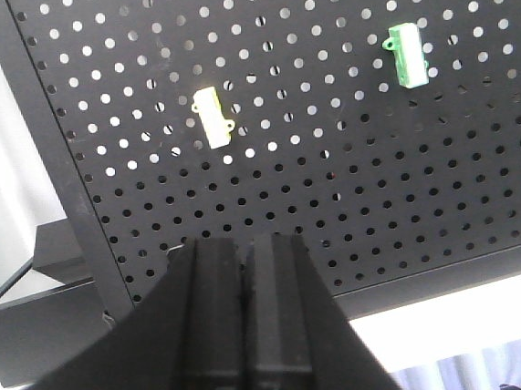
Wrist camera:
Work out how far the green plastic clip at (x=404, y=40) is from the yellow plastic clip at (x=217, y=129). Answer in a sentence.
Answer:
Going straight from the green plastic clip at (x=404, y=40) to the yellow plastic clip at (x=217, y=129) covers 12.1 cm.
